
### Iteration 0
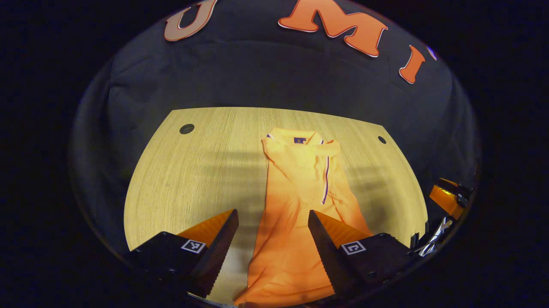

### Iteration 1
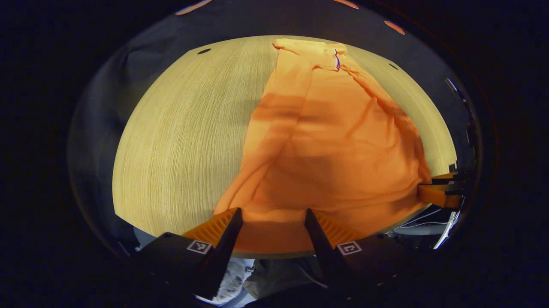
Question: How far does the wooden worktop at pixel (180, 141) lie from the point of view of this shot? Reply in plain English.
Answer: 18.5 cm.

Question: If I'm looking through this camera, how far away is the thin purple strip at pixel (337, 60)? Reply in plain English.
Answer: Estimated at 23.5 cm.

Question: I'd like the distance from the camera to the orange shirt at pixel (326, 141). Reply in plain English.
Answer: Close to 17.0 cm.

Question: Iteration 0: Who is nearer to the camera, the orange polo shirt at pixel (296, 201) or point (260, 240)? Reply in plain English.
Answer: That's point (260, 240).

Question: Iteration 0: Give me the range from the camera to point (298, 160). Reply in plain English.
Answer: The camera is 37.0 cm from point (298, 160).

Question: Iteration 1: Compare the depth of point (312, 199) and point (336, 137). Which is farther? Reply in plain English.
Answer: Point (336, 137), it's more distant.

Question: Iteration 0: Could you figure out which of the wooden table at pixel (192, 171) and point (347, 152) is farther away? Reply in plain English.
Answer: I'd go with point (347, 152).

